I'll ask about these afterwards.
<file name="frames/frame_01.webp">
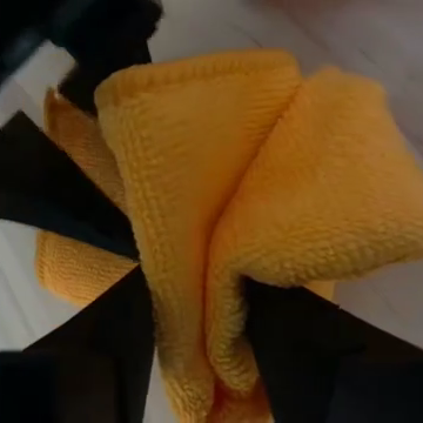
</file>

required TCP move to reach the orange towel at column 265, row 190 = 1.2 centimeters to the right, 2.9 centimeters up, 0.6 centimeters back
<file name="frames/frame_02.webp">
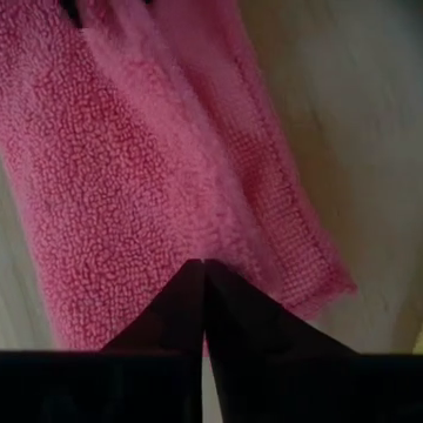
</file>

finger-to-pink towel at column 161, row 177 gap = 3.7 centimeters
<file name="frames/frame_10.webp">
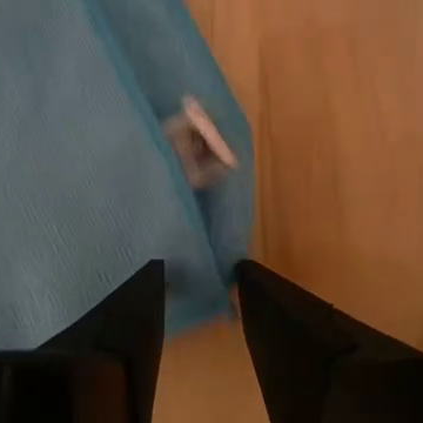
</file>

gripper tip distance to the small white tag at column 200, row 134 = 4.3 centimeters
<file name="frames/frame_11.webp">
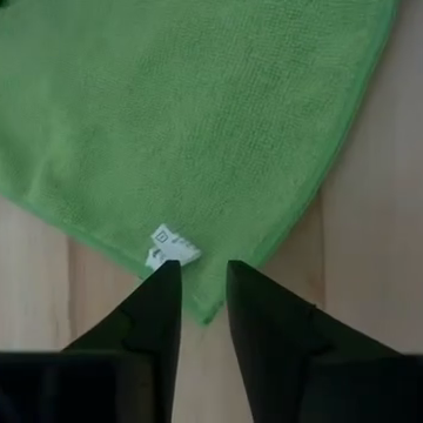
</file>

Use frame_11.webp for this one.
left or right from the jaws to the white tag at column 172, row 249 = Left
